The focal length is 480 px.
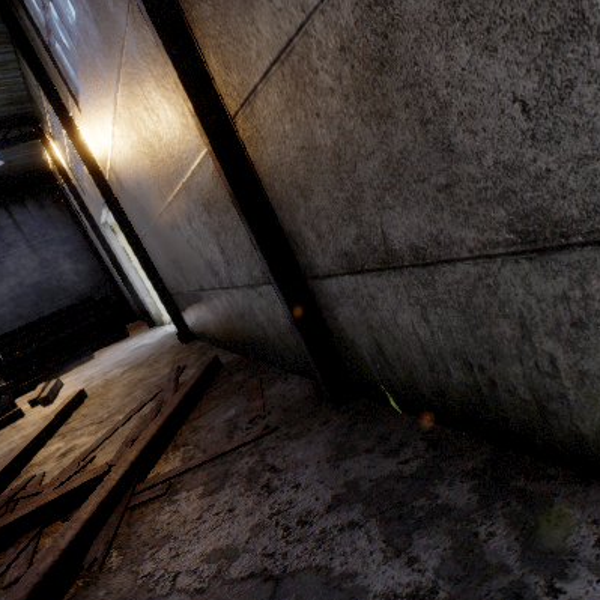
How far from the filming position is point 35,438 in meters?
7.94

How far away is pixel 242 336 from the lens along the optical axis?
7.23 meters

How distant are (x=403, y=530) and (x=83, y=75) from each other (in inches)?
315

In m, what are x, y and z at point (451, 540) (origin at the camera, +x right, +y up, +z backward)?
(0.75, -1.18, -2.17)

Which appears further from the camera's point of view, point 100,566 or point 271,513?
point 100,566

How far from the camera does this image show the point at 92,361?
16945 millimetres

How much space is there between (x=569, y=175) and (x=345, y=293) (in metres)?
2.09

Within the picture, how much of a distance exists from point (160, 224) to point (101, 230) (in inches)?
436

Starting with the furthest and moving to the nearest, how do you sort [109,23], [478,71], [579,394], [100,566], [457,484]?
[109,23] → [100,566] → [457,484] → [579,394] → [478,71]

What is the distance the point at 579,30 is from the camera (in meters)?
1.44

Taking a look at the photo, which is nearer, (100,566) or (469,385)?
(469,385)

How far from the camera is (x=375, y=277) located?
10.2 ft

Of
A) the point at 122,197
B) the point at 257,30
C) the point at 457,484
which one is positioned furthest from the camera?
the point at 122,197

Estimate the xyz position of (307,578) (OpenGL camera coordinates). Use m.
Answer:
(0.04, -1.47, -2.39)

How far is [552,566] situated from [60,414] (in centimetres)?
916

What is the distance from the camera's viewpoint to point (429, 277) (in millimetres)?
2600

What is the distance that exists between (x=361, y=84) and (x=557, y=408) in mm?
1813

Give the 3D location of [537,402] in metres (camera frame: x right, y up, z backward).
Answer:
(1.19, -0.51, -2.25)

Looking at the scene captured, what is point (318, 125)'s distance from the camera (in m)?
2.92

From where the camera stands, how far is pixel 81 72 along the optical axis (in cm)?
794

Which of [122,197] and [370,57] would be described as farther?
[122,197]

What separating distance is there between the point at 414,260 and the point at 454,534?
145 cm

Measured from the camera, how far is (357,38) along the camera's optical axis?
2.32 m
